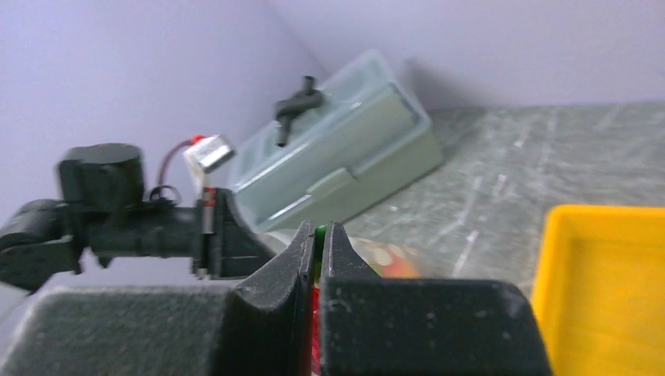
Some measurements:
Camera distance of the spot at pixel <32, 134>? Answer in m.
about 0.599m
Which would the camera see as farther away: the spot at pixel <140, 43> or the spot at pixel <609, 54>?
the spot at pixel <140, 43>
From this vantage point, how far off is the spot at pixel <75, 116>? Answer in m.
about 0.631m
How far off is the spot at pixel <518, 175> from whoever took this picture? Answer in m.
about 0.555m
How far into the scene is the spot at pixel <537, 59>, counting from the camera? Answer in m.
about 0.548m
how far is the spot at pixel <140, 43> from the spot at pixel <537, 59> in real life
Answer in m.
about 0.737m
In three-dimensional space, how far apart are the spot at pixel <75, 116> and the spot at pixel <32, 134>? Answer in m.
about 0.072m
